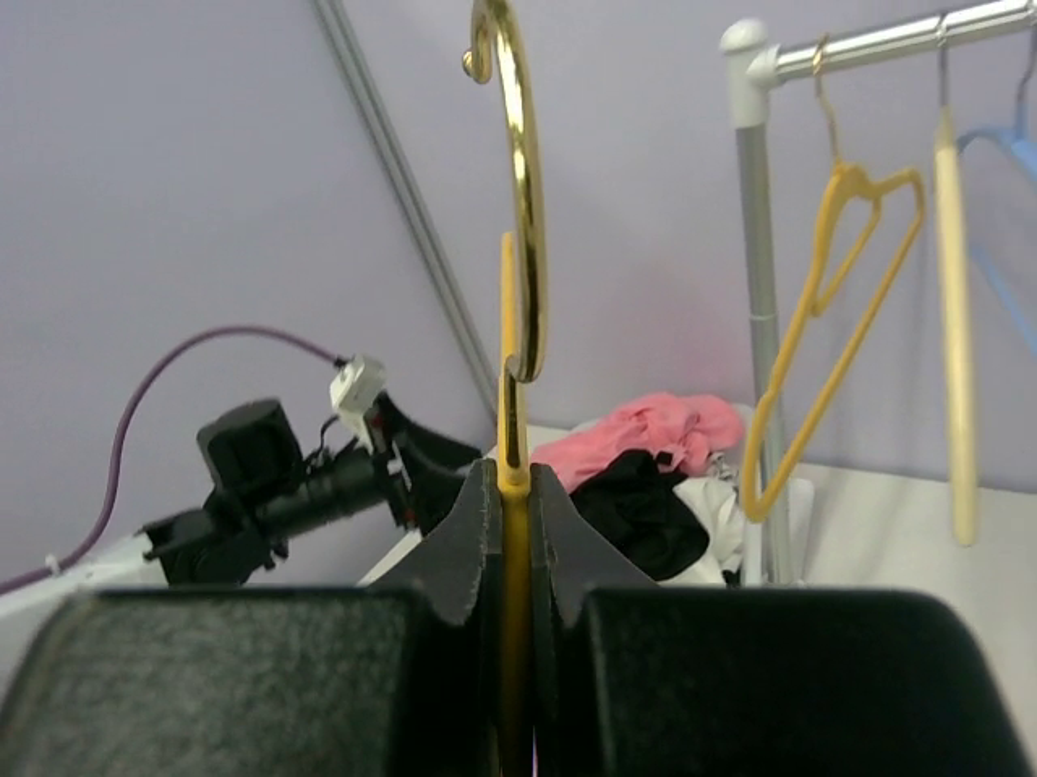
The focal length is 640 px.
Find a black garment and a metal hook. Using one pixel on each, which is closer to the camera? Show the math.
Black garment: at (627, 501), depth ≈ 67.9 cm
Metal hook: at (819, 52), depth ≈ 37.9 cm
Comparison: 37.9 < 67.9
Closer to the camera: metal hook
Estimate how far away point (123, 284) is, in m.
0.74
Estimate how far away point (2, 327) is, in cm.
65.5
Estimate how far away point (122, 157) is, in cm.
72.3
